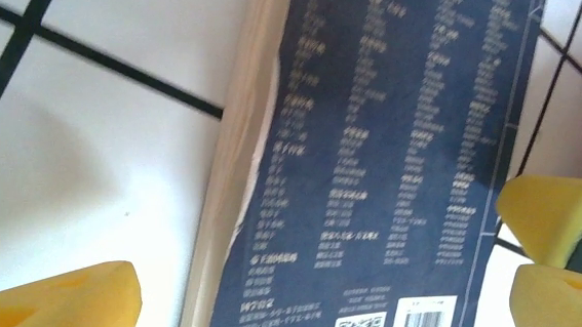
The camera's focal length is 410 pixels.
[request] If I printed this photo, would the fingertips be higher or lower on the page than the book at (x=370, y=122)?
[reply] lower
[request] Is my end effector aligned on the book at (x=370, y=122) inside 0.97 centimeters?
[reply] no
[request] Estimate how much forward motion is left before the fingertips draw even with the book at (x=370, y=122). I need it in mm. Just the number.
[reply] 54
